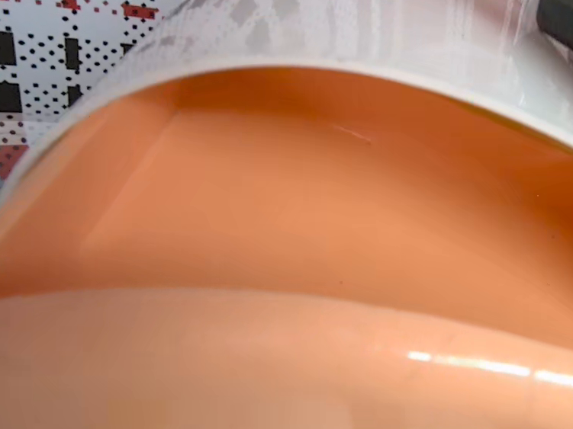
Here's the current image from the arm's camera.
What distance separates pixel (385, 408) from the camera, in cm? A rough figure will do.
7cm
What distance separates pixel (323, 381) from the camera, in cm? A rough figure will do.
7cm
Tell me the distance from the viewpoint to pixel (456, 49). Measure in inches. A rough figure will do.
5in
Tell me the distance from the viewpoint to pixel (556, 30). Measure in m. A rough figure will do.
0.16m
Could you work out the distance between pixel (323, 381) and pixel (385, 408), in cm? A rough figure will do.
1cm
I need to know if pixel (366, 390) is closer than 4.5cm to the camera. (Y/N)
N
